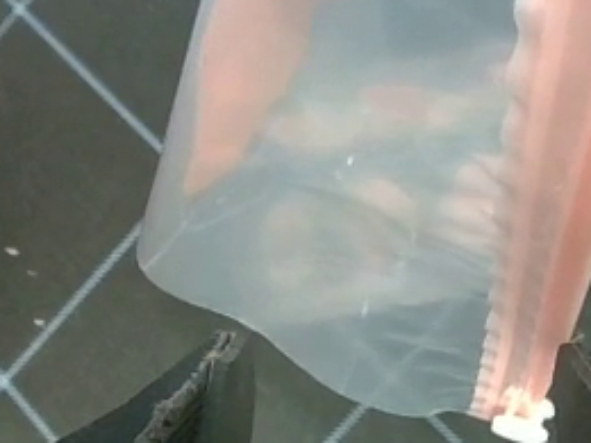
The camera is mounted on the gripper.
Of the spot at pixel (185,410) and the spot at pixel (42,269), the one nearer the lens is the spot at pixel (185,410).
The spot at pixel (185,410) and the spot at pixel (171,235) sit about 22.8 cm from each other.
A straight line from the spot at pixel (187,246) to the spot at pixel (42,269) would be 6.1 cm long.
The estimated distance from the spot at pixel (39,42) to the spot at pixel (194,230) is 10.9 cm.
